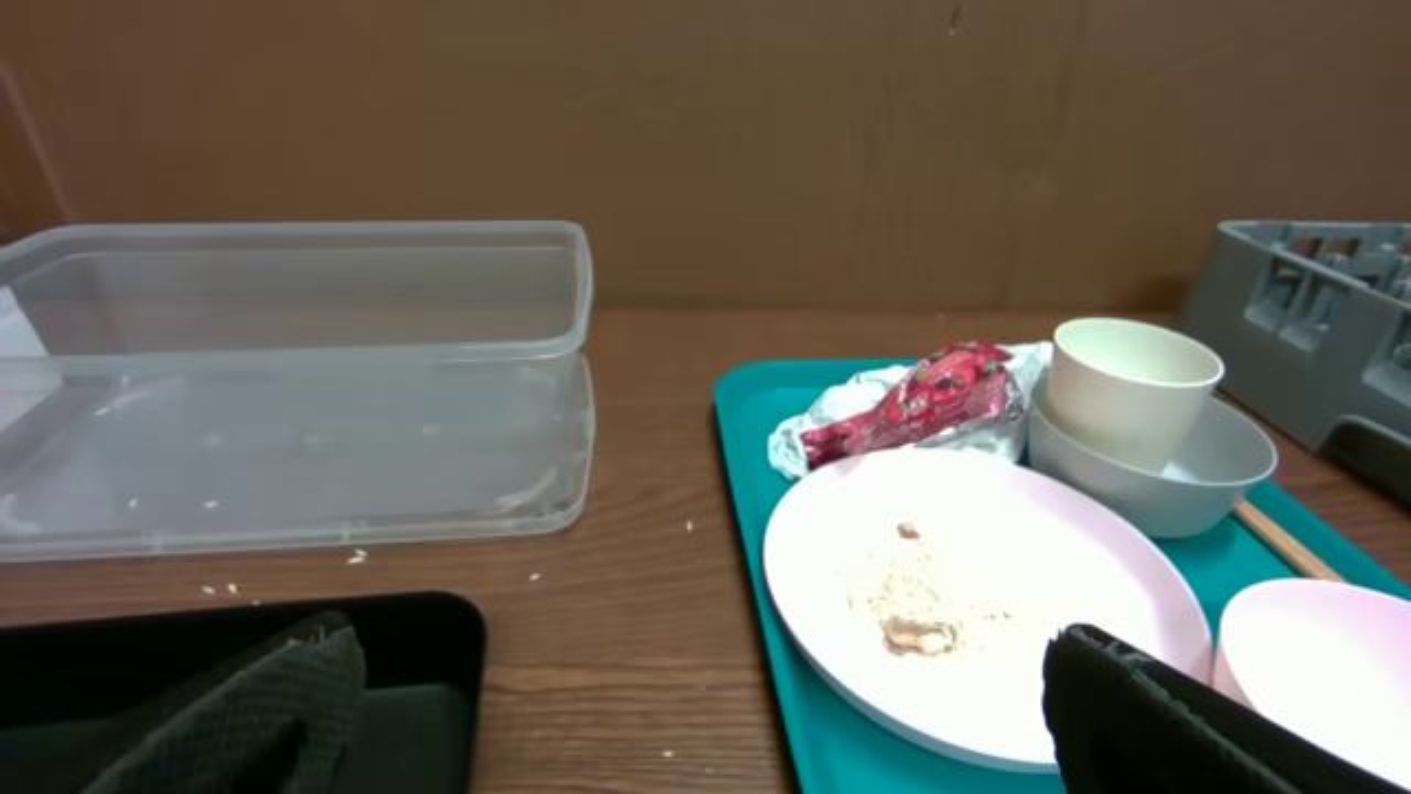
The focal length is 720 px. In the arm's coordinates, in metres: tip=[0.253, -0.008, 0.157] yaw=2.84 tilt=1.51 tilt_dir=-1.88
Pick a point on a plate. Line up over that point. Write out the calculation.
Plate: at (1050, 565)
Spot straight below the gripper: below the picture
Offset right in the picture: about 0.174 m
Offset up in the picture: about 0.194 m
Picture right, in the arm's axes = (cos(yaw), sin(yaw)) = (cos(2.84), sin(2.84)) = (-0.955, 0.297)
Picture up, in the arm's axes = (-sin(yaw), cos(yaw)) = (-0.297, -0.955)
Move = offset right * picture right + offset up * picture up = 0.174 * (-0.955, 0.297) + 0.194 * (-0.297, -0.955) = (-0.224, -0.134) m
New position = tip + move = (0.253, -0.008) + (-0.224, -0.134) = (0.029, -0.142) m
Length of the move = sqrt((-0.224)^2 + (-0.134)^2) = 0.261 m
Lined up before the move (within 0.02 m)? 0.261 >= 0.02, so no
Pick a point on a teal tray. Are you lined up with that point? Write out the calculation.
Teal tray: at (849, 757)
Spot straight below the gripper: below the picture
Offset right in the picture: about 0.062 m
Offset up in the picture: about 0.098 m
Picture right, in the arm's axes = (cos(yaw), sin(yaw)) = (cos(2.84), sin(2.84)) = (-0.955, 0.297)
Picture up, in the arm's axes = (-sin(yaw), cos(yaw)) = (-0.297, -0.955)
Move = offset right * picture right + offset up * picture up = 0.062 * (-0.955, 0.297) + 0.098 * (-0.297, -0.955) = (-0.088, -0.075) m
New position = tip + move = (0.253, -0.008) + (-0.088, -0.075) = (0.165, -0.083) m
Length of the move = sqrt((-0.088)^2 + (-0.075)^2) = 0.116 m
Lined up (within 0.02 m)? 0.116 >= 0.02, so no
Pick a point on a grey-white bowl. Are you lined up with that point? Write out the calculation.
Grey-white bowl: at (1178, 499)
Spot straight below the gripper: below the picture
Offset right in the picture: about 0.240 m
Offset up in the picture: about 0.215 m
Picture right, in the arm's axes = (cos(yaw), sin(yaw)) = (cos(2.84), sin(2.84)) = (-0.955, 0.297)
Picture up, in the arm's axes = (-sin(yaw), cos(yaw)) = (-0.297, -0.955)
Move = offset right * picture right + offset up * picture up = 0.240 * (-0.955, 0.297) + 0.215 * (-0.297, -0.955) = (-0.293, -0.134) m
New position = tip + move = (0.253, -0.008) + (-0.293, -0.134) = (-0.040, -0.142) m
Length of the move = sqrt((-0.293)^2 + (-0.134)^2) = 0.322 m
Lined up (within 0.02 m)? 0.322 >= 0.02, so no
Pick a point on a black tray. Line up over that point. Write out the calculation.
Black tray: at (84, 669)
Spot straight below the gripper: below the picture
Offset right in the picture: about -0.214 m
Offset up in the picture: about 0.105 m
Picture right, in the arm's axes = (cos(yaw), sin(yaw)) = (cos(2.84), sin(2.84)) = (-0.955, 0.297)
Picture up, in the arm's axes = (-sin(yaw), cos(yaw)) = (-0.297, -0.955)
Move = offset right * picture right + offset up * picture up = -0.214 * (-0.955, 0.297) + 0.105 * (-0.297, -0.955) = (0.173, -0.164) m
New position = tip + move = (0.253, -0.008) + (0.173, -0.164) = (0.426, -0.172) m
Length of the move = sqrt(0.173^2 + (-0.164)^2) = 0.238 m
Lined up before the move (within 0.02 m)? 0.238 >= 0.02, so no
